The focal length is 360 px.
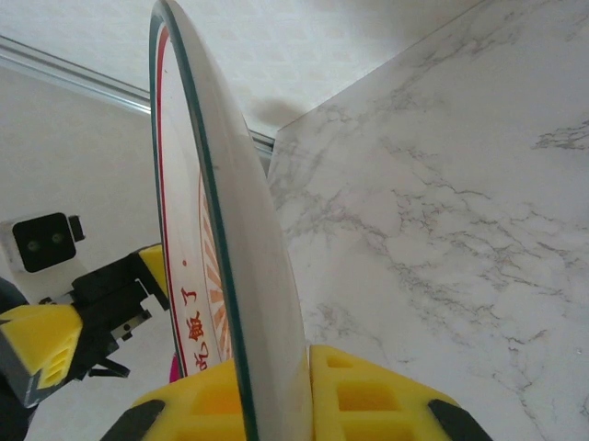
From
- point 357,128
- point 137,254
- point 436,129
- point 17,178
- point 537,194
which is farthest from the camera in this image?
point 17,178

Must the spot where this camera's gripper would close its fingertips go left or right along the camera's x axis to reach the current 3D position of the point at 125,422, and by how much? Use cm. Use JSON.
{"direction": "left", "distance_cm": 2.7}

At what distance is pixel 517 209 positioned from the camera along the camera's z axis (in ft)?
0.90

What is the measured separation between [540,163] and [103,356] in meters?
0.37

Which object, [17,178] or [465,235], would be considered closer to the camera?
[465,235]

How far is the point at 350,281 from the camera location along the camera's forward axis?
0.43 meters

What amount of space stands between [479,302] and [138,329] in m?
0.63

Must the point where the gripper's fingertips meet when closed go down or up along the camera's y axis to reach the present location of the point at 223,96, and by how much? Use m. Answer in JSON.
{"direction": "up", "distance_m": 0.059}

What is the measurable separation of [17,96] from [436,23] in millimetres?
684

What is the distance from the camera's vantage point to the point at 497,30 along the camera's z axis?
1.080 feet

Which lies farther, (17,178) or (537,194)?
(17,178)

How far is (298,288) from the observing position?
1.767 ft

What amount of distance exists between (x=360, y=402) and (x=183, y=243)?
15.4 cm

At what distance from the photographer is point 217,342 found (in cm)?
19.0

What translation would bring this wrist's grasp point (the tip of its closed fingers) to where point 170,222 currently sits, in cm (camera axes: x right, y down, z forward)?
(-7.1, -3.6, 11.3)

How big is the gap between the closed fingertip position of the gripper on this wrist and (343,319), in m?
0.35

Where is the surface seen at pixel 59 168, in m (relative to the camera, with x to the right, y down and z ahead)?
(-0.428, -0.100, 0.654)

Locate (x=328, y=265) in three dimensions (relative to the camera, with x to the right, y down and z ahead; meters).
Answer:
(0.045, 0.057, 0.485)

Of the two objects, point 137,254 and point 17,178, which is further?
point 17,178

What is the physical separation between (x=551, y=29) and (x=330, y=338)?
369 millimetres

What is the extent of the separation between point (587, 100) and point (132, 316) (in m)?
0.39

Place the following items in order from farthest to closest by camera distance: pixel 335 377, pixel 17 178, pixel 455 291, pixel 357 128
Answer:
pixel 17 178 → pixel 357 128 → pixel 455 291 → pixel 335 377

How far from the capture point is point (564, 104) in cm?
26.1

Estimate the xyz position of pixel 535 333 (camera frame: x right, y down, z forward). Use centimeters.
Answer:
(16.3, 7.4, 24.2)

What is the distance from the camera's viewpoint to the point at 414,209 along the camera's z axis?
1.211 feet

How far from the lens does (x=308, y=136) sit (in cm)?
63.6

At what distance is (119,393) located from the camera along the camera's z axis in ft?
2.23
